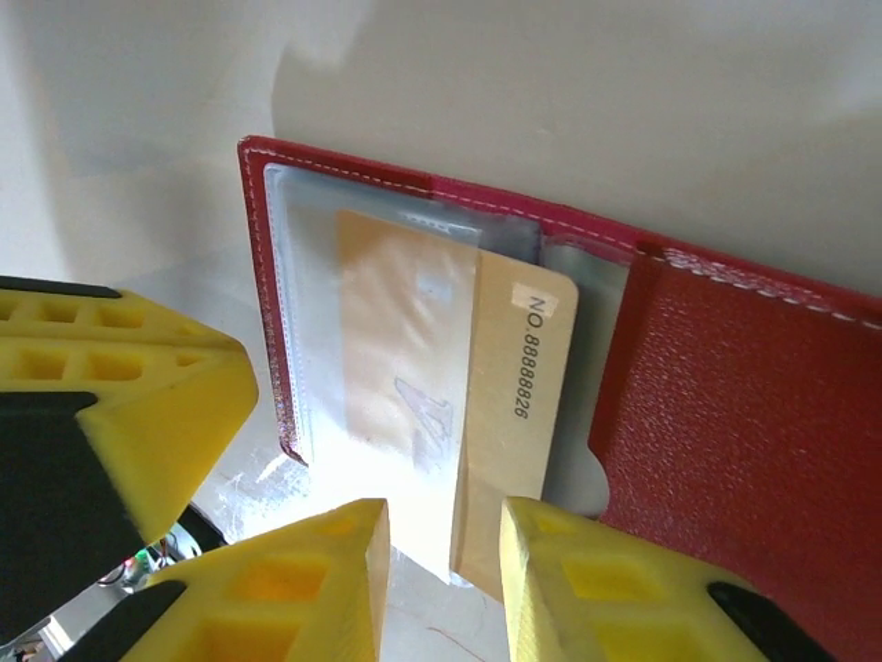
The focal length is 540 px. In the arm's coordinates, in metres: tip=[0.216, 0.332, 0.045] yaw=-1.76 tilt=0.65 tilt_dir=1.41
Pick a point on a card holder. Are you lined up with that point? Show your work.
Card holder: pixel (744, 415)
Where the gripper would land if lowered straight down: (511, 458)
Gap right in the image ≈ 0.036 m
Gap up in the image ≈ 0.025 m
Image right, in the arm's axes = (cos(yaw), sin(yaw)) = (cos(-1.76), sin(-1.76)) = (-0.188, -0.982)
Image up, in the arm's axes = (-sin(yaw), cos(yaw)) = (0.982, -0.188)
Move = gap right × image right + gap up × image up = 0.036 × (-0.188, -0.982) + 0.025 × (0.982, -0.188) = (0.018, -0.040) m
New position = tip + move = (0.216, 0.332) + (0.018, -0.040) = (0.234, 0.292) m
Length of the move = √(0.018² + (-0.040)²) = 0.044 m
Lined up (within 0.02 m)? 0.044 ≥ 0.02, so no
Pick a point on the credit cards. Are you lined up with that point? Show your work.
Credit cards: pixel (522, 393)
Where the gripper would land if lowered straight down: (511, 458)
Gap right in the image ≈ 0.001 m
Gap up in the image ≈ 0.016 m
Image right, in the arm's axes = (cos(yaw), sin(yaw)) = (cos(-1.76), sin(-1.76)) = (-0.188, -0.982)
Image up, in the arm's axes = (-sin(yaw), cos(yaw)) = (0.982, -0.188)
Move = gap right × image right + gap up × image up = 0.001 × (-0.188, -0.982) + 0.016 × (0.982, -0.188) = (0.016, -0.004) m
New position = tip + move = (0.216, 0.332) + (0.016, -0.004) = (0.232, 0.328) m
Length of the move = √(0.016² + (-0.004)²) = 0.016 m
Lined up (within 0.02 m)? 0.016 < 0.02, so yes
